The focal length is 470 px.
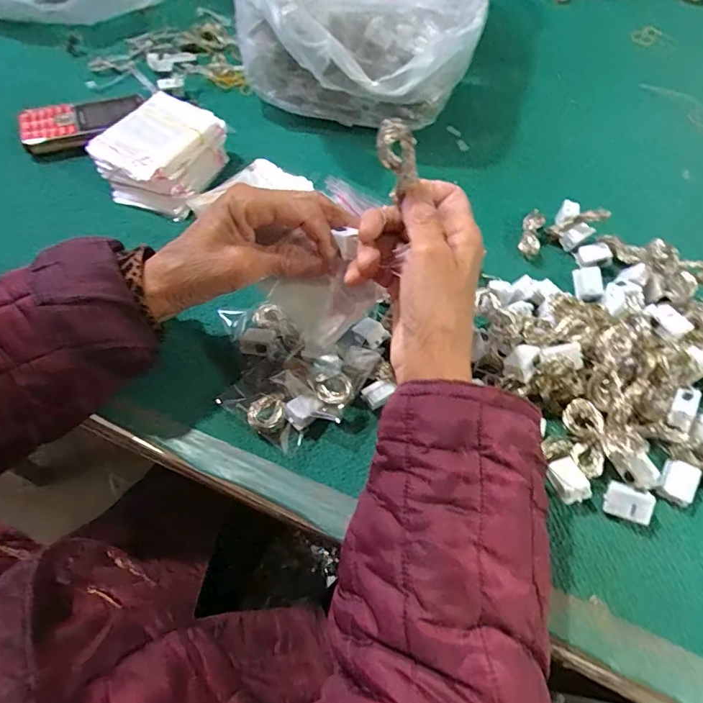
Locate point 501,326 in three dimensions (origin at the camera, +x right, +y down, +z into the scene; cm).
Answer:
(11.3, -1.9, 35.5)

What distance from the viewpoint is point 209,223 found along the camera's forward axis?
0.287 metres

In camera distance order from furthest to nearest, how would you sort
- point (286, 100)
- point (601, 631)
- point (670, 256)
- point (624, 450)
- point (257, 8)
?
point (286, 100) → point (257, 8) → point (670, 256) → point (624, 450) → point (601, 631)

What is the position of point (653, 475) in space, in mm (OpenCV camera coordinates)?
(206, 85, 321)

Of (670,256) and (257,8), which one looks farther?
(257,8)

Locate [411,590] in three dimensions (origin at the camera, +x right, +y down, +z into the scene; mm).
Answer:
(29, 118, 232)

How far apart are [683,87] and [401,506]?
693mm

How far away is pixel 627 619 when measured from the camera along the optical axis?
0.288 meters

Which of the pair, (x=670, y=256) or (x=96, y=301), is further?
(x=670, y=256)

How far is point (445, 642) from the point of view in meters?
0.220

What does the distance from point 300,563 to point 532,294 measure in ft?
1.870

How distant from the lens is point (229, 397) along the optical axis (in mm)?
344

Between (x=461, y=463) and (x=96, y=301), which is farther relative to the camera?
(x=96, y=301)

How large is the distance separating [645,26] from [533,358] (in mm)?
674

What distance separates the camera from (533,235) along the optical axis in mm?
440

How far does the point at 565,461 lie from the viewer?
0.323 meters

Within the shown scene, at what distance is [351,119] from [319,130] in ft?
0.134

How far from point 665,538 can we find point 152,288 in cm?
37.1

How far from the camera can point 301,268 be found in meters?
0.309

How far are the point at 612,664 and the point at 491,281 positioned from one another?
0.897ft

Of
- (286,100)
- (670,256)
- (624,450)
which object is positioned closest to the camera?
(624,450)

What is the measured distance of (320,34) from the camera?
0.416m

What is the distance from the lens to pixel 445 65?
47.2 cm
